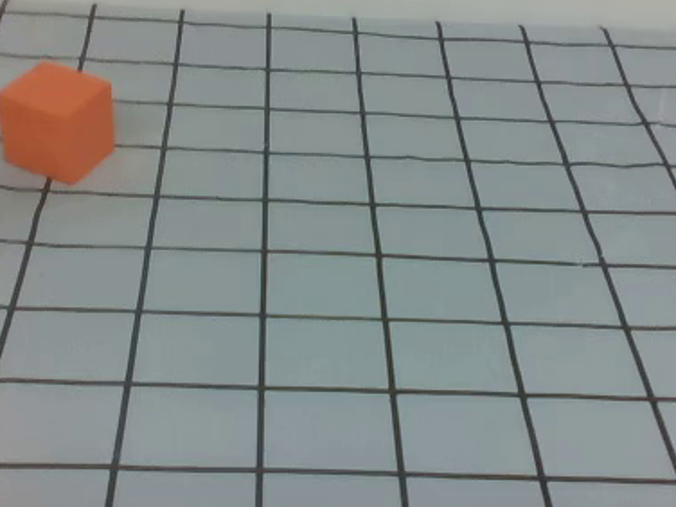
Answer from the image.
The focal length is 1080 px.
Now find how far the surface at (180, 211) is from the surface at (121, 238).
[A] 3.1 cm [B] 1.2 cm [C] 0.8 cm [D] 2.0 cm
A

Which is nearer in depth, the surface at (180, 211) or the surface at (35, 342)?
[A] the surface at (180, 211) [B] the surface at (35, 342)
B

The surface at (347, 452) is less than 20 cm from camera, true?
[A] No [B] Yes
A

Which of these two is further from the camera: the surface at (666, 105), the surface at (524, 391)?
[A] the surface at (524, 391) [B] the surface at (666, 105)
B

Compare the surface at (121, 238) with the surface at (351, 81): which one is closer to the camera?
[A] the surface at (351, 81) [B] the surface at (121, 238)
B

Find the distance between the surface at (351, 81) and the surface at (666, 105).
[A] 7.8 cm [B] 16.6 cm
B

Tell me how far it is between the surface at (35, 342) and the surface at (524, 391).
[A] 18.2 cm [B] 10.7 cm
A

